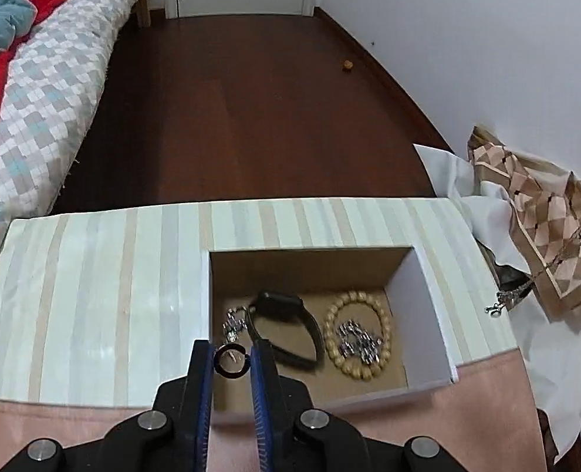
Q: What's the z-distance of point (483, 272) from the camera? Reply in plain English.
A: It's 0.392 m away.
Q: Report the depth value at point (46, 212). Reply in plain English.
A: The depth is 0.396 m.
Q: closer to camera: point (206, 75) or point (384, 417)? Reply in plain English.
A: Point (384, 417) sits closer.
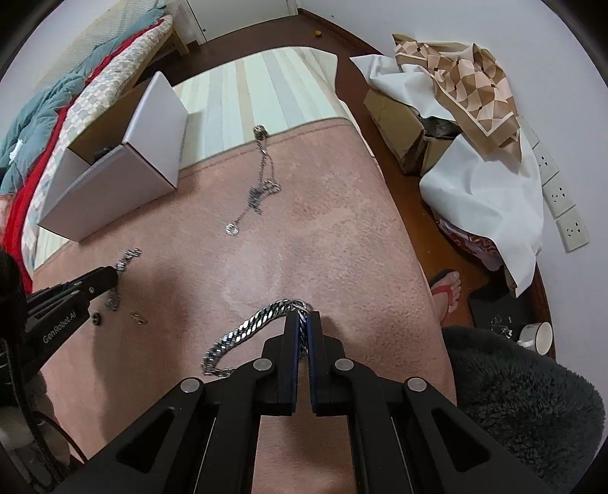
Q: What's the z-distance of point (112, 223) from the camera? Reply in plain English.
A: It's 0.188 m away.
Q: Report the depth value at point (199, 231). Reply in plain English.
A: The depth is 0.165 m.
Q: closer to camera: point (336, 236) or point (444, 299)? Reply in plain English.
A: Point (336, 236) sits closer.
